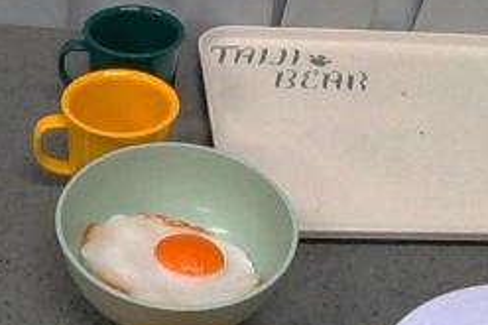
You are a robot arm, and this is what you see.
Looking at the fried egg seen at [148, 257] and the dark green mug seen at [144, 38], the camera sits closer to the fried egg.
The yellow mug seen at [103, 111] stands 0.070 m high.
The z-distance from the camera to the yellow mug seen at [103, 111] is 0.539 m.
